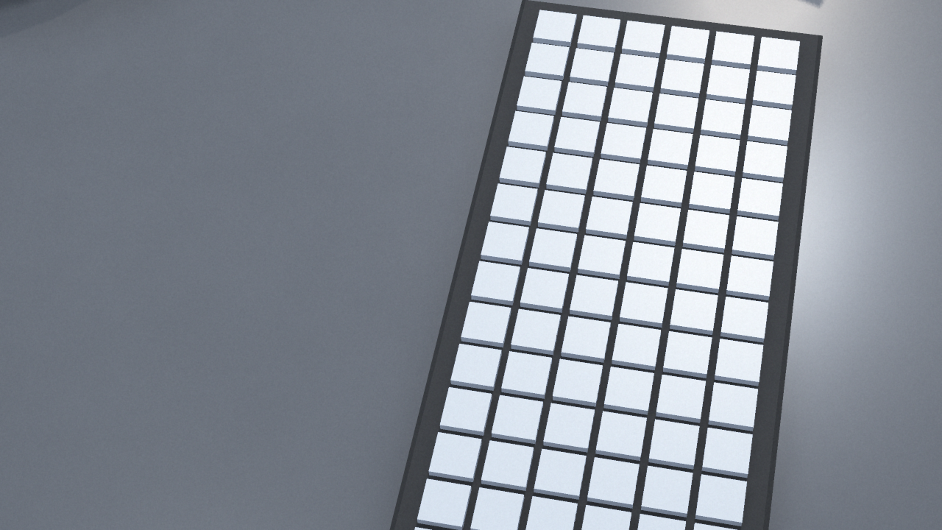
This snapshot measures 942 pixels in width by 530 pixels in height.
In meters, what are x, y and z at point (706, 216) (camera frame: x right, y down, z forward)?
(0.092, -0.019, 0.642)

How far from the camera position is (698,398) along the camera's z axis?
59.6 cm

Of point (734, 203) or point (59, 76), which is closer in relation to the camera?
point (734, 203)

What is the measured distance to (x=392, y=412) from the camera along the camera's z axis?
24.31 inches

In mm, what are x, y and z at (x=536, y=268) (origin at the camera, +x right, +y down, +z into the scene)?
(25, 1, 635)

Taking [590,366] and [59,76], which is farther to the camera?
[59,76]

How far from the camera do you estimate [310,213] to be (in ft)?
2.204

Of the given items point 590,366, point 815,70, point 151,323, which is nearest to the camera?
point 590,366

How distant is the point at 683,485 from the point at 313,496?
0.134m

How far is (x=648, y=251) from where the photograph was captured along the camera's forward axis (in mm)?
634

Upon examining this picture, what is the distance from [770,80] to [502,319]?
0.526ft

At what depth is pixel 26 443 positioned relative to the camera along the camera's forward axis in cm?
61.6

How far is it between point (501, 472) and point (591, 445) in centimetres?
3.4

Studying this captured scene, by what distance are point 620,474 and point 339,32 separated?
25.6 centimetres

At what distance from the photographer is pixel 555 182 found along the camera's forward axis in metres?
0.654

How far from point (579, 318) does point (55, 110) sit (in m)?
0.253

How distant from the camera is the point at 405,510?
579mm

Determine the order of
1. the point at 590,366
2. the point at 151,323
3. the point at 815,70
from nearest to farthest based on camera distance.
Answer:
the point at 590,366 → the point at 151,323 → the point at 815,70

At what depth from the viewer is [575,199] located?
2.130 feet

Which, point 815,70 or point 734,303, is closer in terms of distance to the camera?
point 734,303

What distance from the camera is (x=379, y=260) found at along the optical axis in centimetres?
65.7

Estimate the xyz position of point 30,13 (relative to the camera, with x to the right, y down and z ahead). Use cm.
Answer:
(-19.9, -11.3, 74.1)

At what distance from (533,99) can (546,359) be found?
4.93 inches
